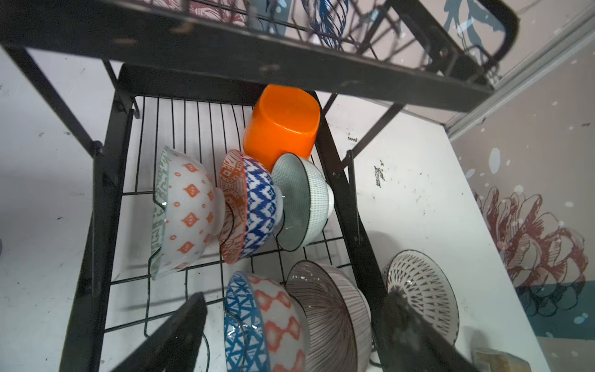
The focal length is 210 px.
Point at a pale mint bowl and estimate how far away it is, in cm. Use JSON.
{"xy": [306, 203], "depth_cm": 22.5}
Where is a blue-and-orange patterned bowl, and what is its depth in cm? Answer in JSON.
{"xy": [256, 206], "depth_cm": 19.1}
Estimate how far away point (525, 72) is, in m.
0.500
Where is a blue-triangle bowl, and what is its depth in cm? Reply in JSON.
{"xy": [245, 321], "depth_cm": 15.5}
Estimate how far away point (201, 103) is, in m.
0.343
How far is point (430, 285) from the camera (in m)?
0.309
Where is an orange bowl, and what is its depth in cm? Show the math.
Position in the image: (283, 125)
Edge pixels: (251, 117), (315, 140)
Span in the image = √((315 - 251)² + (140 - 117)²) = 68 px
True span ≈ 9.0 cm
Distance from the camera = focal length × true span / span in the image = 210 × 9.0 / 68 = 27.8 cm
